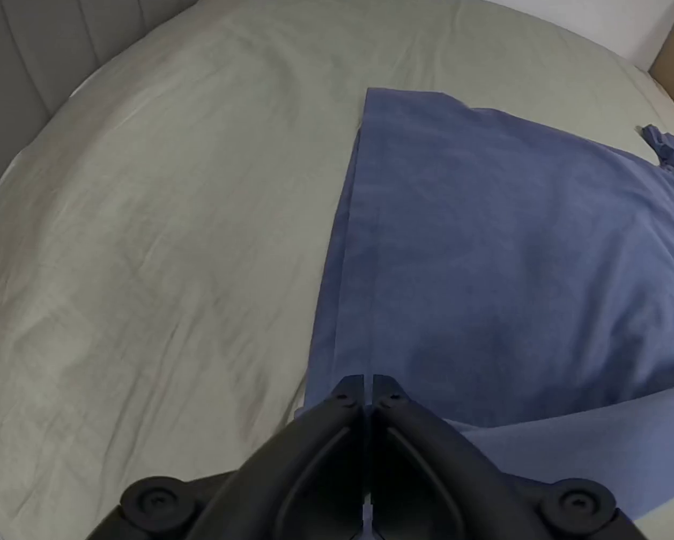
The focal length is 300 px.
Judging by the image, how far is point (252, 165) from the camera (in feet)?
0.727

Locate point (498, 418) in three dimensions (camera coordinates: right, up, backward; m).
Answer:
(0.086, -0.084, -0.140)

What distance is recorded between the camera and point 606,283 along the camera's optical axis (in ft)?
0.538

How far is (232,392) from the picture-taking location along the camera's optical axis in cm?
15.0

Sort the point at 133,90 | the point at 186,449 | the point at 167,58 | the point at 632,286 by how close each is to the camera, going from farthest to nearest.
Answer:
the point at 167,58, the point at 133,90, the point at 632,286, the point at 186,449

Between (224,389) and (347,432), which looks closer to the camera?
(347,432)

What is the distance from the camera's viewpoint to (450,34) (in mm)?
363

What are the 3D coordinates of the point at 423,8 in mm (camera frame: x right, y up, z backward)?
(156, 508, -429)

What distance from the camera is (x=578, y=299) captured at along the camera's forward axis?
162mm

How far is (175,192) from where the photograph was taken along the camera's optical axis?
211 mm

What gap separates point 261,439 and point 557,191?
10.77 inches

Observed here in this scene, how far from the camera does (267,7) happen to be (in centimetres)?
42.3

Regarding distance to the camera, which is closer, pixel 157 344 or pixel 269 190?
pixel 157 344

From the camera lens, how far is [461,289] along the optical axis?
6.72 inches

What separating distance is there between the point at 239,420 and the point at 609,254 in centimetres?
27.9

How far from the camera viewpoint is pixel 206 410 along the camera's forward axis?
0.145 metres

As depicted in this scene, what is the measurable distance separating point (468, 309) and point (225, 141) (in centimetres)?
22.8

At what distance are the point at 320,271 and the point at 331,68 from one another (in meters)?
0.249

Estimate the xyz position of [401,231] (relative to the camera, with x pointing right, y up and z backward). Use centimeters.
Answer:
(4.1, 2.4, -18.9)

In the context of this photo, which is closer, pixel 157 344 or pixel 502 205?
pixel 157 344

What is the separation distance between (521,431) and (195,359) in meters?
0.187

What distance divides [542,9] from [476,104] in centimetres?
75.2

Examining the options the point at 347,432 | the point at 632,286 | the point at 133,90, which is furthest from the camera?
the point at 133,90
